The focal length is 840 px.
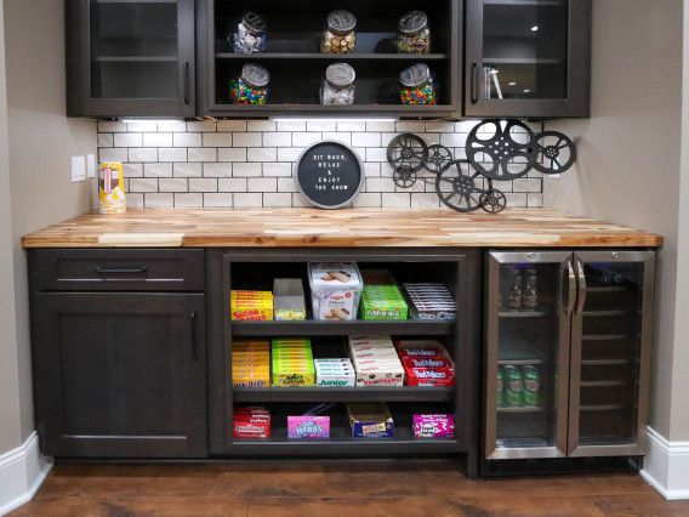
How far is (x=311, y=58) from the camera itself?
137 inches

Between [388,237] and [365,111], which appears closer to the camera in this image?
[388,237]

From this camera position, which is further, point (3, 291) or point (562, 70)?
point (562, 70)

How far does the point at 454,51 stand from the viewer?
133 inches

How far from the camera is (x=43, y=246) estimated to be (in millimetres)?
2878

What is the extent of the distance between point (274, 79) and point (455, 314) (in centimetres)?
142

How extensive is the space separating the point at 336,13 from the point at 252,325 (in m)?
1.38

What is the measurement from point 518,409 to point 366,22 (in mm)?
1816

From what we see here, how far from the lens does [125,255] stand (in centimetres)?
291

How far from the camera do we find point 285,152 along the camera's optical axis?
12.6ft

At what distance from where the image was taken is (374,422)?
3061mm

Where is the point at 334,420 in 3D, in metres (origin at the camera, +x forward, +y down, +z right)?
(3.20, 0.62, -0.04)

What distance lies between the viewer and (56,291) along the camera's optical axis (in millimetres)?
2922

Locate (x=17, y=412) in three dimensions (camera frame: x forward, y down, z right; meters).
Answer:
(2.81, 0.51, -1.09)

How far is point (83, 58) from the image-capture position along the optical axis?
340cm

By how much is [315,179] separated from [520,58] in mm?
1041

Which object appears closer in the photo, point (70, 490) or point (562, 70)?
point (70, 490)

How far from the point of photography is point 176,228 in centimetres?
305

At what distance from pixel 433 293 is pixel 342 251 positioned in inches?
19.0

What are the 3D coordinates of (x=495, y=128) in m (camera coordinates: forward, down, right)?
(3.82, -0.60, 0.69)

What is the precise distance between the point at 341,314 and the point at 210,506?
2.59 feet
